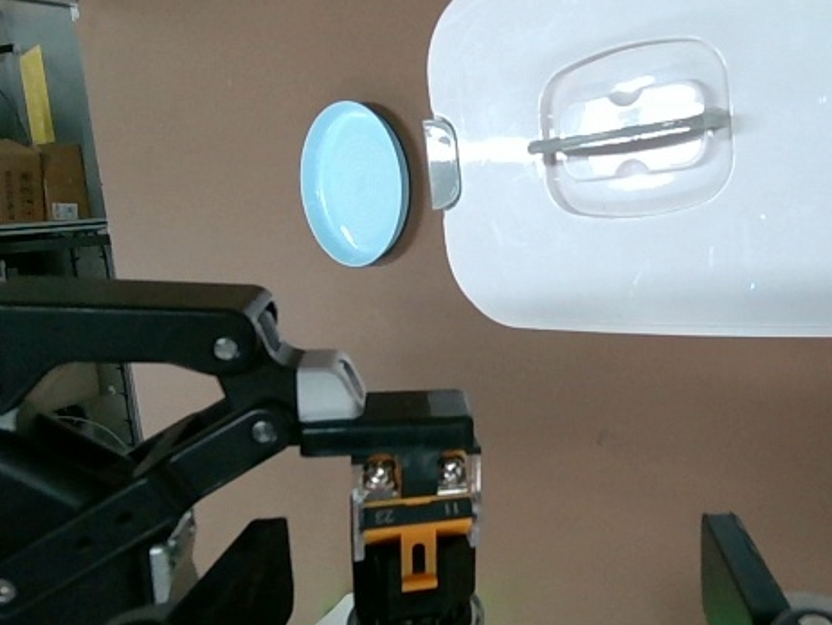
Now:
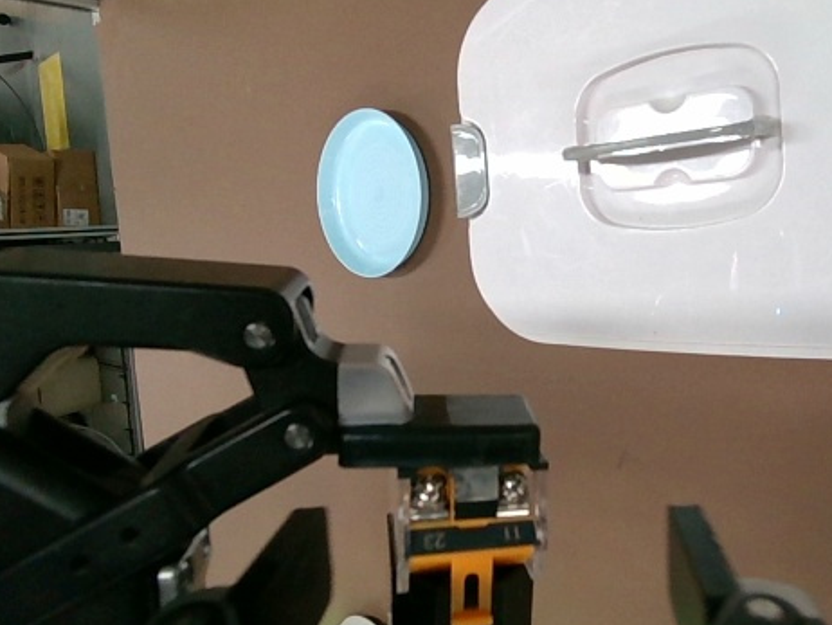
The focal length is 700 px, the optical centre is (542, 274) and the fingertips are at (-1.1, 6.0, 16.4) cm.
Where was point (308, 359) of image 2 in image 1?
[271, 366]
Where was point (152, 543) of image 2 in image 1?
[143, 524]
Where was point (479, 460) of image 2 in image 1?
[420, 447]
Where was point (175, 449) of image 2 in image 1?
[161, 445]
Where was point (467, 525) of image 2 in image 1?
[413, 502]
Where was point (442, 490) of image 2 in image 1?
[391, 473]
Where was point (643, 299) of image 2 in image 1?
[608, 284]
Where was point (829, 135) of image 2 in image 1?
[774, 126]
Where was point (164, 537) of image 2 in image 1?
[154, 519]
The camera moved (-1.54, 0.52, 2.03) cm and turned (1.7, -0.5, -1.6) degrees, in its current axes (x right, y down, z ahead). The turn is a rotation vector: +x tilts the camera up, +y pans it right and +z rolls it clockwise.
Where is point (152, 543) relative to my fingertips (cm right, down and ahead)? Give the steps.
In image 1: (143, 524)
Lens distortion: small, but the shift is too small to rely on once the turn is undone
Depth ~ 18.3 cm
Right of the camera = (x - centre x) * depth / focal length = (152 - 542) * 18.3 / 700 = -10.2 cm
Down from the camera = (y - centre y) * depth / focal length = (543 - 274) * 18.3 / 700 = 7.0 cm
Offset = (right, down, depth) - fingertips = (-10.2, 7.0, 18.3) - (-1.1, 6.0, 16.4) = (-9.1, 1.0, 1.9) cm
Between the fingers? no
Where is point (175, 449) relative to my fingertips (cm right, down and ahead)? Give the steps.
In image 1: (161, 445)
Lens distortion: small, but the shift is too small to rely on once the turn is undone
Depth ~ 19.5 cm
Right of the camera = (x - centre x) * depth / focal length = (175 - 542) * 19.5 / 700 = -10.2 cm
Down from the camera = (y - centre y) * depth / focal length = (449 - 274) * 19.5 / 700 = 4.9 cm
Offset = (right, down, depth) - fingertips = (-10.2, 4.9, 19.5) - (-1.1, 6.0, 16.4) = (-9.1, -1.1, 3.1) cm
Between the fingers? no
